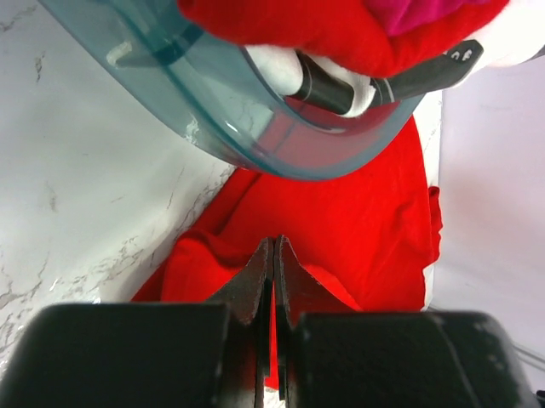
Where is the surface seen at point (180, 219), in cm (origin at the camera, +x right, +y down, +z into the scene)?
(-4.9, 0.7, 16.8)

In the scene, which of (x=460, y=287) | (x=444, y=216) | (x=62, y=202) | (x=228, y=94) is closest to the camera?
(x=228, y=94)

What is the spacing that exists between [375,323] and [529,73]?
44.6 cm

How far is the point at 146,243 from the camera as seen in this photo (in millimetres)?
157

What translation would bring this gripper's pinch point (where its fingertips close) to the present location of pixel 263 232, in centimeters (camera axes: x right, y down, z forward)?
(-0.7, -0.1, 7.1)

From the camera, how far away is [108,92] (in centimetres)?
12.4

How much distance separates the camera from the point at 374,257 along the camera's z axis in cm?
40.8

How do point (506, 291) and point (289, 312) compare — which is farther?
point (506, 291)

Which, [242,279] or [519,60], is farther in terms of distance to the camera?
[519,60]

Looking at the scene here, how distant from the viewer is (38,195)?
0.12 meters

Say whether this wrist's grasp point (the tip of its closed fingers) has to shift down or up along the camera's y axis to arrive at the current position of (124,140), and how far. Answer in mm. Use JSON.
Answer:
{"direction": "up", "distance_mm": 45}

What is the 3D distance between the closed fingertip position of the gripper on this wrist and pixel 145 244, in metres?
0.06

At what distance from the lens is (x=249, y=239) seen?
21.0 centimetres

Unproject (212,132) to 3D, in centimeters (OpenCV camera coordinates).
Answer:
(-1.3, -1.5, 6.7)

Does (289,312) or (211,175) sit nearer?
(289,312)

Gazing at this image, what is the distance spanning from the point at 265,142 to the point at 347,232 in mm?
263

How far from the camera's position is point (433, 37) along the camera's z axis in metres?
0.08

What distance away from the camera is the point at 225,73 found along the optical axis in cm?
6.3

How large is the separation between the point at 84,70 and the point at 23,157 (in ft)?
0.12

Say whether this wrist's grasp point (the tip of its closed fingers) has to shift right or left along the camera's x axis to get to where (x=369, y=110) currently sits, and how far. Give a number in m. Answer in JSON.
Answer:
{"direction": "right", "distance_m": 0.032}

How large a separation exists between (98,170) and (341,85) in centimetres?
9.7

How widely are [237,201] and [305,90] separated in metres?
0.11

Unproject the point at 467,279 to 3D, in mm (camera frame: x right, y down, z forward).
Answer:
(423, 165, 737)

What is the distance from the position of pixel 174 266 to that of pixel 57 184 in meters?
0.07

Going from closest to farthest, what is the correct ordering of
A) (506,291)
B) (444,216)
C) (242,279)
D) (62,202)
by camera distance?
(242,279) → (62,202) → (444,216) → (506,291)

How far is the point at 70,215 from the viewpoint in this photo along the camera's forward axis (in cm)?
12.7

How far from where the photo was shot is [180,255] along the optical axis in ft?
0.55
